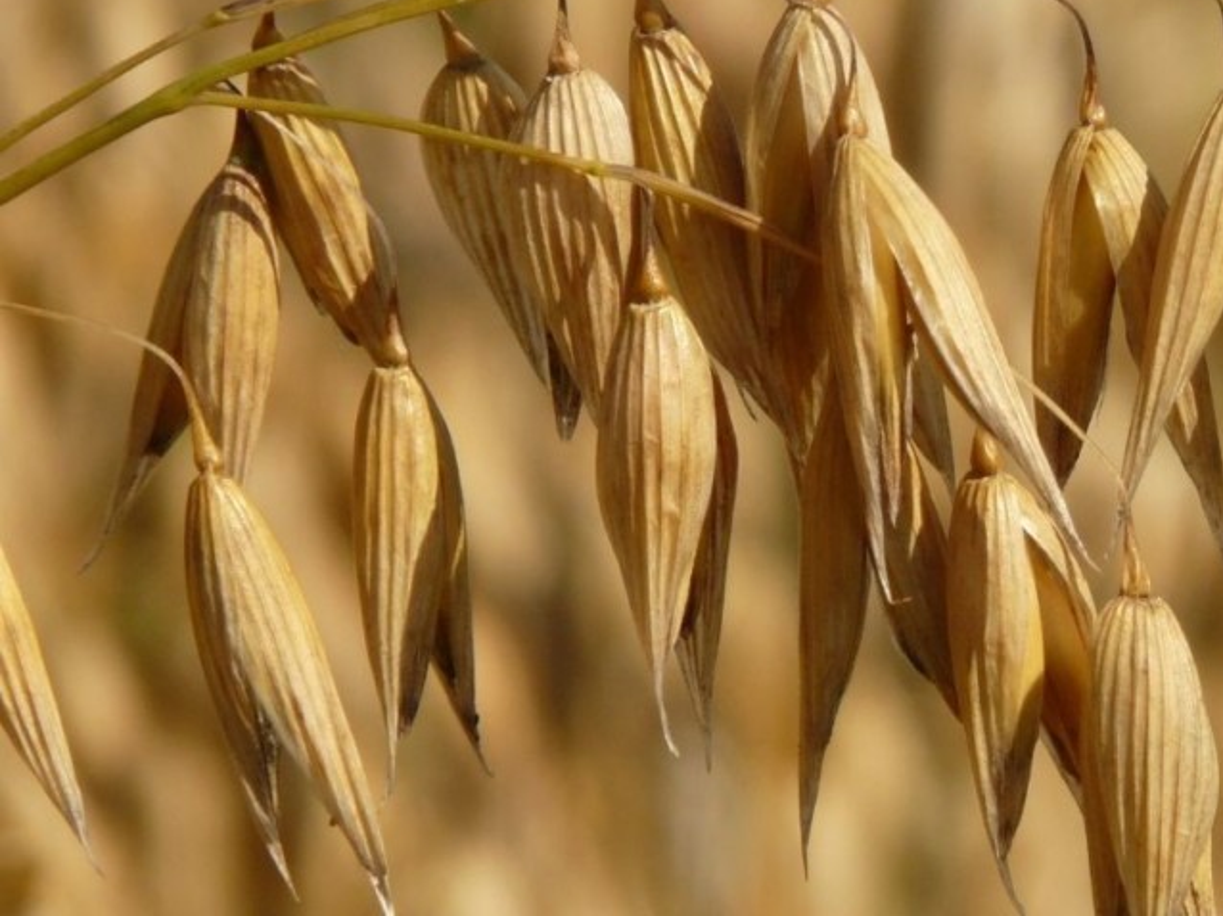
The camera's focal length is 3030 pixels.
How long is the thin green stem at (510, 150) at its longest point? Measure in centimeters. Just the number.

3

